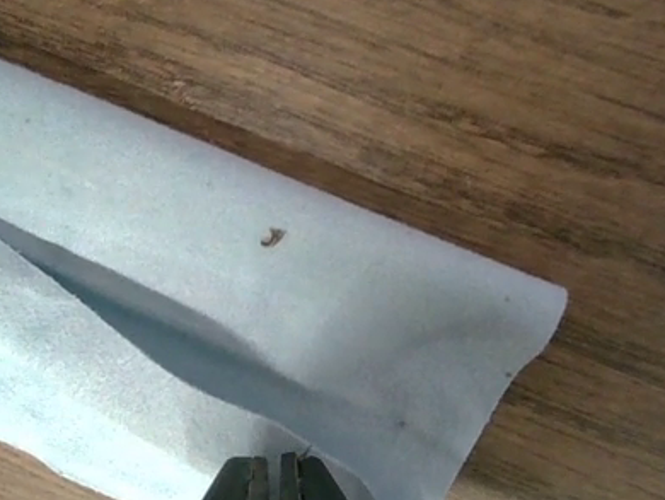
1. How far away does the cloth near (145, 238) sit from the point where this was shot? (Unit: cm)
Roughly 9.7 centimeters.
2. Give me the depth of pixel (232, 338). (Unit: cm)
Roughly 9.9 centimeters.
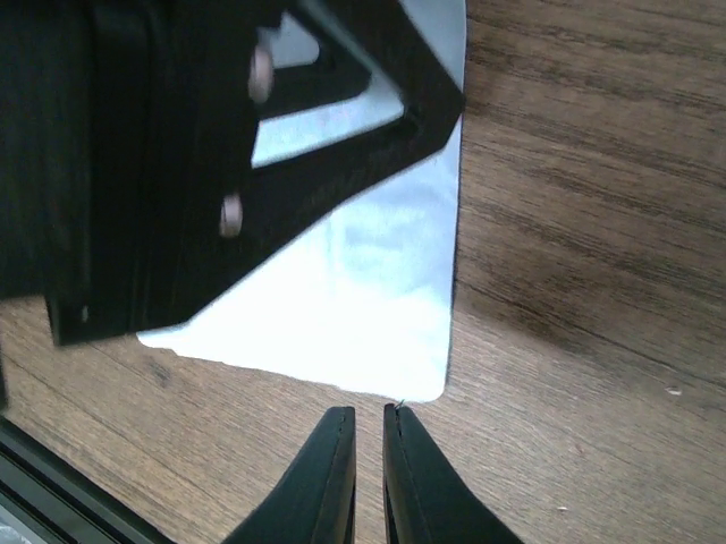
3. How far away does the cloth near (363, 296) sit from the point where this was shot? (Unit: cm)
Roughly 14.4 centimeters.
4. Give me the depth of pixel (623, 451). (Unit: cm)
Roughly 12.2 centimeters.
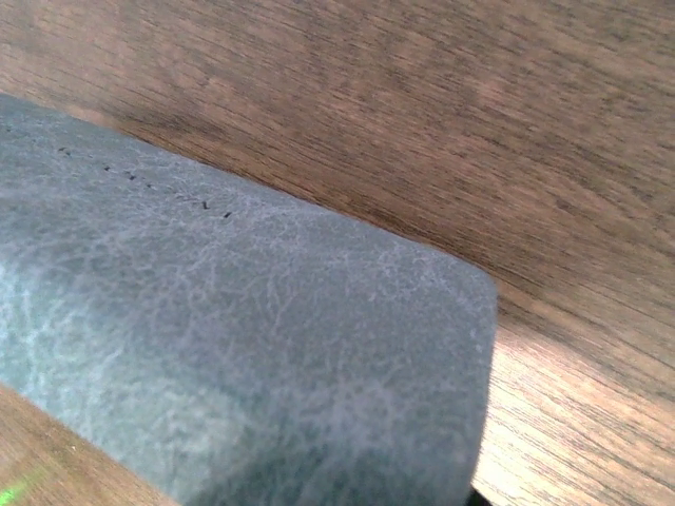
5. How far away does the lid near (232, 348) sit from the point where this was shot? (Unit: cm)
Roughly 5.8 centimeters.
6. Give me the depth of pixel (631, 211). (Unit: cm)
Roughly 8.6 centimeters.
